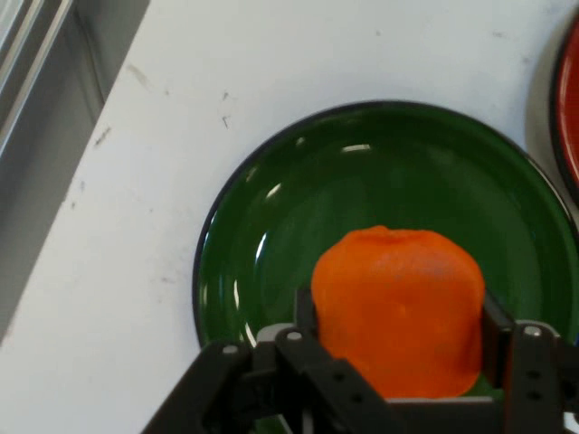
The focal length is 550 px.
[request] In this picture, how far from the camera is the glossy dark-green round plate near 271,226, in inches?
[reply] Around 14.0in
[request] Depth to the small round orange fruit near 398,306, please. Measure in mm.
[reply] Around 164mm
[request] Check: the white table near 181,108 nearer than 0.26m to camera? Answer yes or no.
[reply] No
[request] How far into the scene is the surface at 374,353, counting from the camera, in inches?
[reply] Around 6.5in
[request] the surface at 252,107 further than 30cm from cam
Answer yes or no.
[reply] Yes
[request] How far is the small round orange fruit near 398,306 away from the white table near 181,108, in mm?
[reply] Around 280mm
